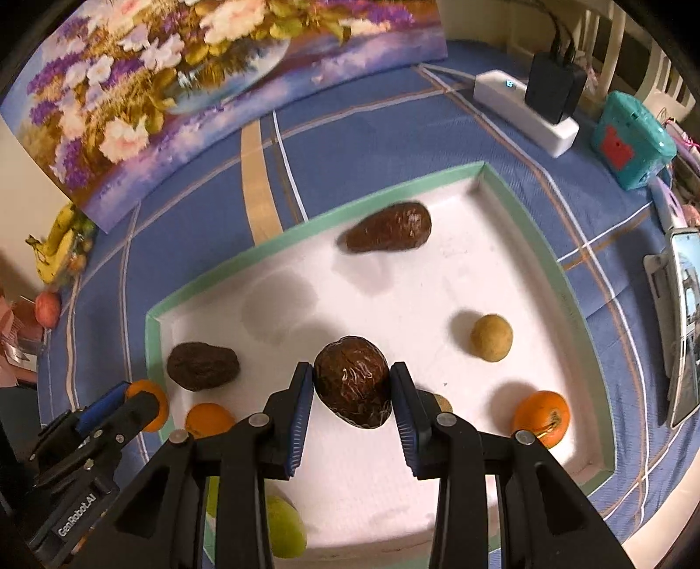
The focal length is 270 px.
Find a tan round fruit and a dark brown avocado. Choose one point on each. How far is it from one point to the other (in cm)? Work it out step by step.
Tan round fruit: at (491, 338), depth ≈ 12.6 cm
Dark brown avocado: at (352, 388), depth ≈ 10.4 cm
Offset across the image ≈ 7.5 cm
Depth offset = 12.6 - 10.4 = 2.2 cm
Distance = sqrt(offset across the image^2 + depth offset^2) = sqrt(7.5^2 + 2.2^2) = 7.8 cm
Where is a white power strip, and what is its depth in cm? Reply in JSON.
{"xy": [523, 112], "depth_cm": 16.4}
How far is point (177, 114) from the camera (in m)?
0.217
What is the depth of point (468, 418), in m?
0.136
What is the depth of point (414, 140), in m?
0.198
